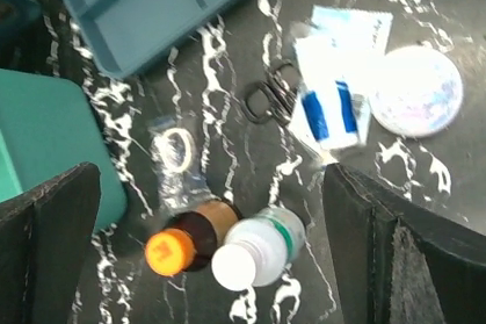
| width across the bottle @ [255, 253] | 4.5 centimetres |
| the orange cap @ [171, 251] width | 3.4 centimetres |
